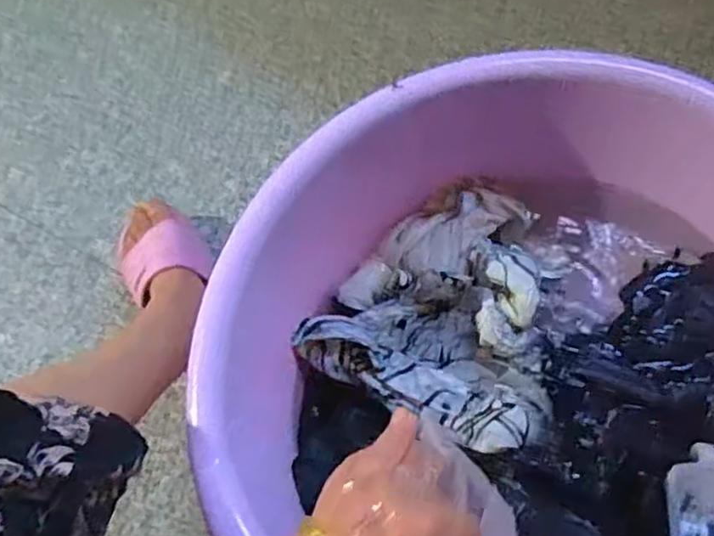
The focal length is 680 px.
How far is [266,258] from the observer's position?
0.591m

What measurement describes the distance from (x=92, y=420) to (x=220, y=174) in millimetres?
400

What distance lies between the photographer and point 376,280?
0.692 m

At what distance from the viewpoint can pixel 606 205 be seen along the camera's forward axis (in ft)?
2.273

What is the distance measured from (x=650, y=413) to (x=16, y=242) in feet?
2.425

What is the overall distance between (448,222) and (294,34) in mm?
384

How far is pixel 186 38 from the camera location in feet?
3.135

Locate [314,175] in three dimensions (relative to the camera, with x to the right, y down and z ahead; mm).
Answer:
(-32, -77, 595)

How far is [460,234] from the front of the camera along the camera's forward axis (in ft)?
2.287

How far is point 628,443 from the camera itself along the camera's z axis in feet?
1.968

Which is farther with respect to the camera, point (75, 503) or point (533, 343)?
point (533, 343)

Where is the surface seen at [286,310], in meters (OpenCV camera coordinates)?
(-0.061, 0.041, 0.636)

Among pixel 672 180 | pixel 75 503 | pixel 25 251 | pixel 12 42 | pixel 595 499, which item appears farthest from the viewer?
pixel 12 42

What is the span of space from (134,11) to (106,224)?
0.317m

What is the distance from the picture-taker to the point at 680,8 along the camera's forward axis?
888mm

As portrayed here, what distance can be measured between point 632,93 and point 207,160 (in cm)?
50.8

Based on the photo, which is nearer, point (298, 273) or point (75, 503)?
point (75, 503)

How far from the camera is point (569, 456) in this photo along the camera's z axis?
60.3cm

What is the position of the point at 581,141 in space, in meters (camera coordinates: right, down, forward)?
(0.223, -0.123, 0.657)

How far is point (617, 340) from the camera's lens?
2.093 ft

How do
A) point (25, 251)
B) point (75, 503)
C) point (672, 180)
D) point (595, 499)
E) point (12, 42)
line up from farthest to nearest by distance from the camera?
point (12, 42) > point (25, 251) > point (672, 180) > point (595, 499) > point (75, 503)

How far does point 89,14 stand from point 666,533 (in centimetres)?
94.7

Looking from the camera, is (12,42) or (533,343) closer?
(533,343)
